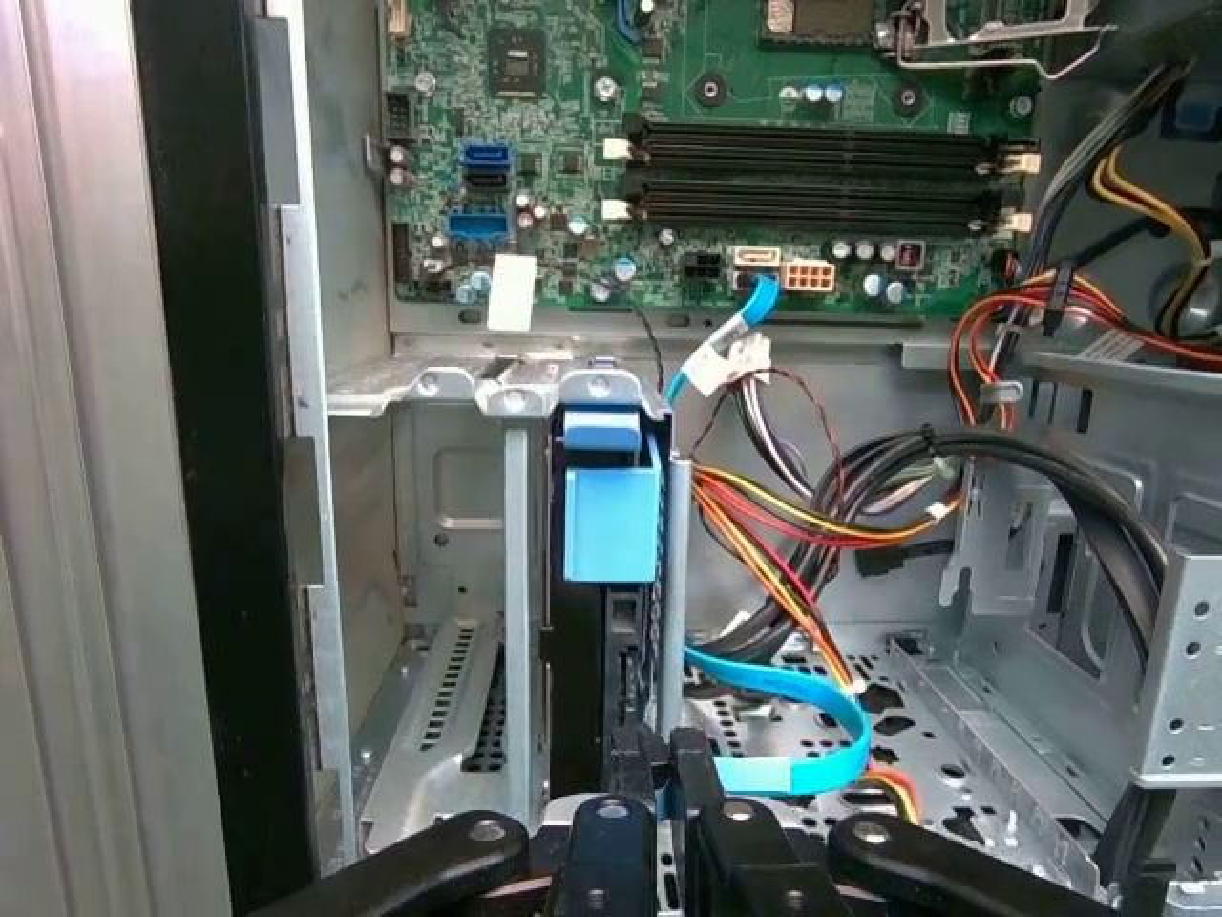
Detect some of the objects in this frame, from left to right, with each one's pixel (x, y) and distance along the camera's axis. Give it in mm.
1. green motherboard: [646, 153], 273 mm
2. yellow and red wire: [734, 518], 268 mm
3. blue flat cable: [762, 776], 156 mm
4. blue flat cable: [764, 297], 251 mm
5. yellow and red wire: [802, 524], 253 mm
6. yellow and red wire: [1085, 300], 265 mm
7. black cable bundle: [1129, 549], 223 mm
8. black cable bundle: [1133, 117], 271 mm

